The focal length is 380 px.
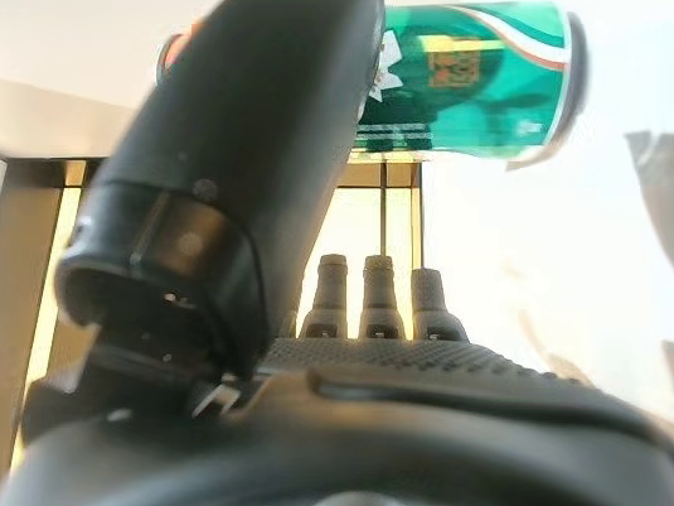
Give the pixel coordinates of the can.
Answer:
(478, 77)

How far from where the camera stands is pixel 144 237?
45mm

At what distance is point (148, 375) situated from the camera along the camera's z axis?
0.05 meters

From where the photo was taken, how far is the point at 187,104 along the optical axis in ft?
0.17

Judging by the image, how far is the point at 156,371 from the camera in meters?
0.05

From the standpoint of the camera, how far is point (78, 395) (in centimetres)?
5.1

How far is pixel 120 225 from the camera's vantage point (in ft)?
0.15

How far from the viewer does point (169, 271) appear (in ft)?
0.14

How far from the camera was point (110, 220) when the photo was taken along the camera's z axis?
0.04 m

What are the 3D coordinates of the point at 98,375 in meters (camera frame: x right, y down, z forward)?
(-0.032, 0.016, 0.051)
